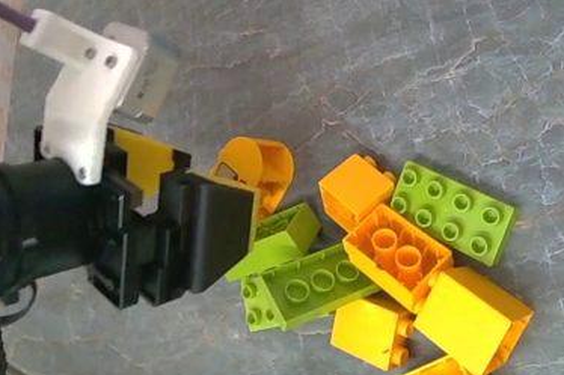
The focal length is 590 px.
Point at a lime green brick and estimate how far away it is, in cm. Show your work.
Pixel: (297, 291)
Opposite edges: (294, 261), (317, 317)
Size in the image = √((317 − 294)² + (317 − 261)²) = 61 px
Real size ≈ 3.3 cm
Distance from the camera = focal length × real size ÷ size in the image = 590 × 3.3 ÷ 61 = 31.9 cm
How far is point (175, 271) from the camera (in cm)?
28.9
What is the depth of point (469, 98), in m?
0.314
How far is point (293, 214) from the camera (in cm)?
36.6
